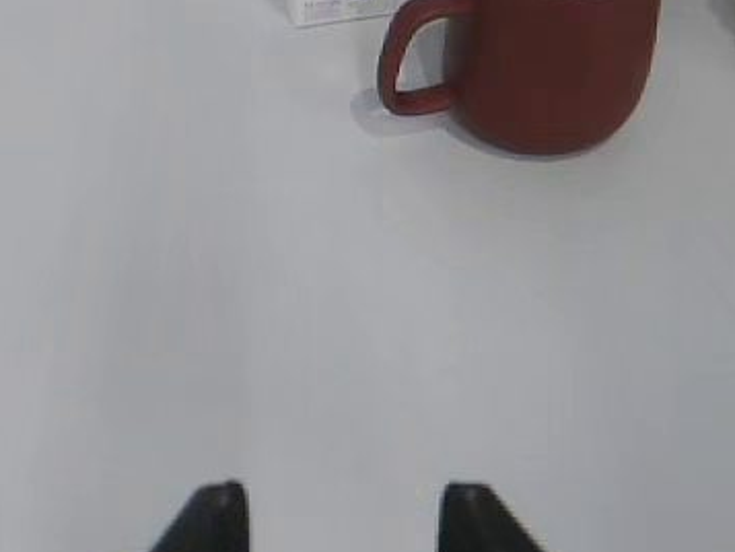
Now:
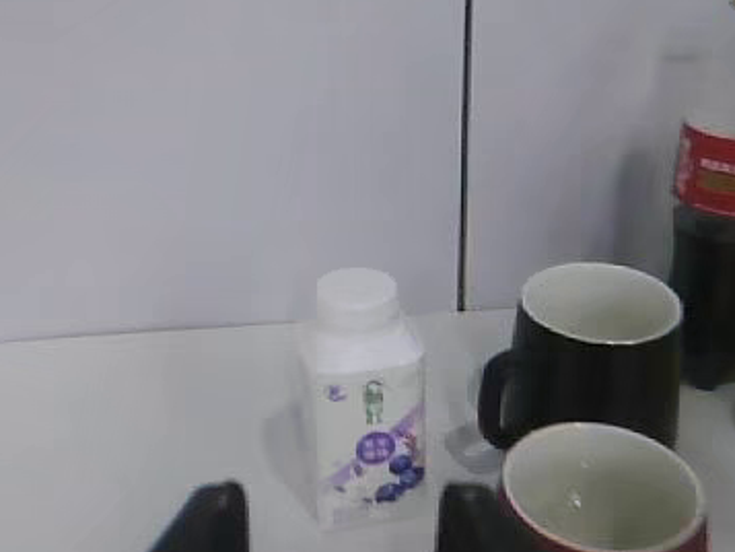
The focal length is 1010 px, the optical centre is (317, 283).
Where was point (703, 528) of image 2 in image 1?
out of view
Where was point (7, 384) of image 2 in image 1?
out of view
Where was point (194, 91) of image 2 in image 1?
out of view
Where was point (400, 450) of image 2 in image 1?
out of view
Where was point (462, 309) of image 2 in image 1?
out of view
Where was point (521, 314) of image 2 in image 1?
out of view
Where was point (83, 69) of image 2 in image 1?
out of view
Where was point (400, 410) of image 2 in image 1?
out of view
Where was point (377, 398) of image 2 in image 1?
out of view
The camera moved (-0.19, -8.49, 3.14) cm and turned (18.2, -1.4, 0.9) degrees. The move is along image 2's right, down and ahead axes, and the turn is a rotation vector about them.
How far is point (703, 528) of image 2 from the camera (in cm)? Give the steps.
In image 1: out of view, so can't triangulate
Depth ≈ 38.8 cm
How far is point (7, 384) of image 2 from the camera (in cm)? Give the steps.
In image 1: out of view, so can't triangulate
Depth ≈ 63.0 cm
